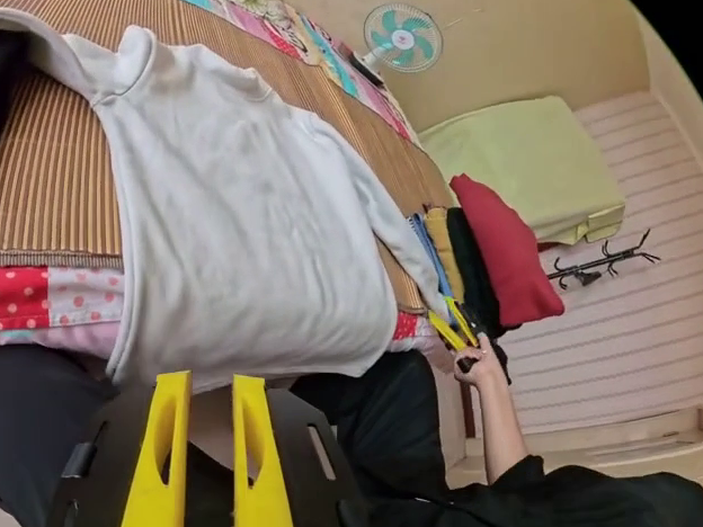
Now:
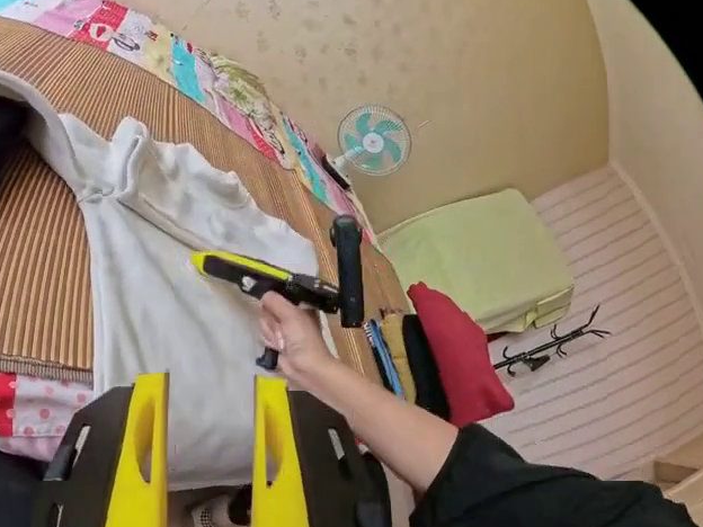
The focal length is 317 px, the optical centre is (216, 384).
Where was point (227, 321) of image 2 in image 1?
[255, 204]
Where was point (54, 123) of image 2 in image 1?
[57, 42]
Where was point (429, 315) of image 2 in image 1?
[474, 208]
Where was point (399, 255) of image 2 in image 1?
[442, 153]
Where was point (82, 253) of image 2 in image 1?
[101, 151]
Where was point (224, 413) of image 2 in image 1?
[261, 293]
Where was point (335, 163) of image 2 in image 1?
[364, 60]
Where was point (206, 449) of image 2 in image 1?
[243, 333]
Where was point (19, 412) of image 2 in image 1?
[54, 302]
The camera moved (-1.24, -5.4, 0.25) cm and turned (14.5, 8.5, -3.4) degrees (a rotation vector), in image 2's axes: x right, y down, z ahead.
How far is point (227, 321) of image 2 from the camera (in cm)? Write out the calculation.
Same point in image 1: (255, 204)
Lens distortion: too large to triangulate
Depth ≈ 52.7 cm
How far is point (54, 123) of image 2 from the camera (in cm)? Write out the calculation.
Same point in image 1: (57, 42)
Lens distortion: too large to triangulate
Depth ≈ 30.7 cm
